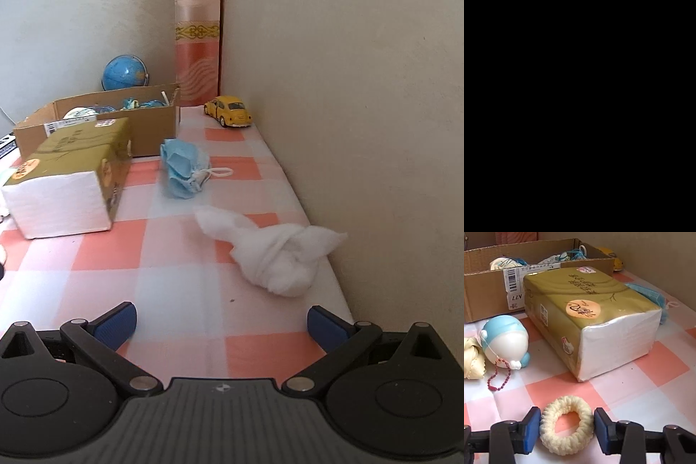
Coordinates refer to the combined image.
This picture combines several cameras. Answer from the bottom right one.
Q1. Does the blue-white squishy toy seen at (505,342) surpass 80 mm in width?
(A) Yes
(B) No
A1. B

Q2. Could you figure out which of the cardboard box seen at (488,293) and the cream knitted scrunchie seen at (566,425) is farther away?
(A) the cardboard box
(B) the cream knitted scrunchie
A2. A

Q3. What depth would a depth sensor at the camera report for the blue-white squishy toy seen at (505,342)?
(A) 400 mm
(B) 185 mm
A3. B

